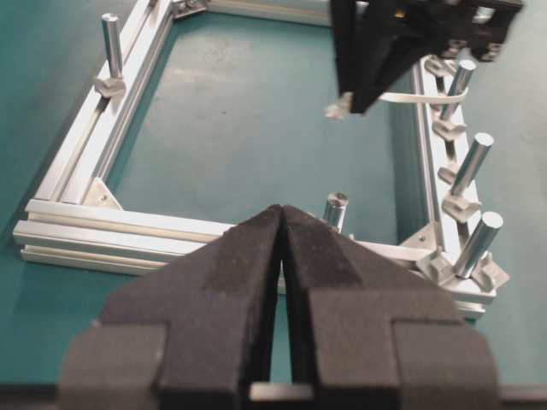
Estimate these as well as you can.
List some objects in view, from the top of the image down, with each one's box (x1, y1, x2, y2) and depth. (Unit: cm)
- silver aluminum frame: [14, 0, 496, 319]; 34.9 cm
- silver metal rod: [102, 13, 123, 79]; 40.4 cm
- silver mounting clip: [425, 55, 456, 78]; 48.3 cm
- silver metal rod: [440, 60, 477, 120]; 40.2 cm
- silver metal rod: [450, 133, 494, 196]; 34.8 cm
- silver metal rod: [323, 192, 349, 232]; 30.3 cm
- silver metal rod: [454, 212, 503, 278]; 30.2 cm

